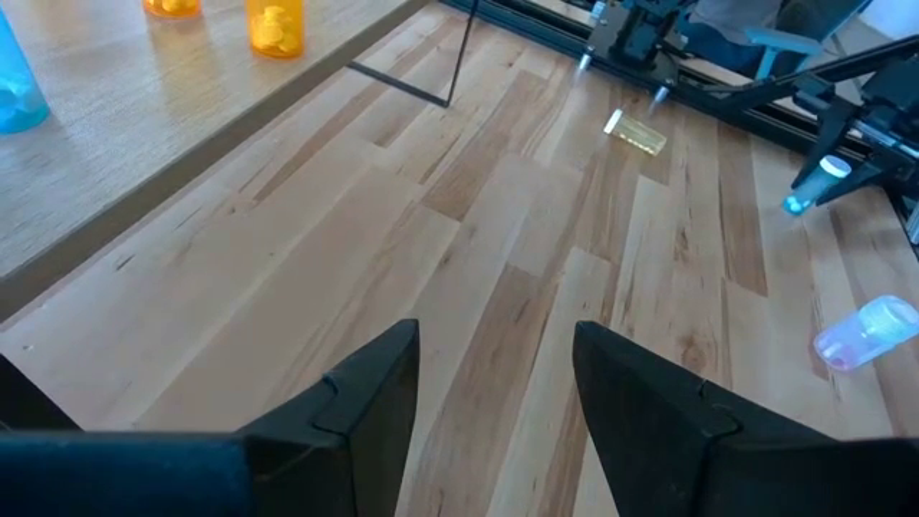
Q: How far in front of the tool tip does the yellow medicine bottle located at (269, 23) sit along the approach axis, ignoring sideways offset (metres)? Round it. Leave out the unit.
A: 0.12
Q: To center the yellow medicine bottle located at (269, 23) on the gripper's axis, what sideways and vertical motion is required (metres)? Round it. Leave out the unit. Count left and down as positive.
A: [0.09, -0.08]
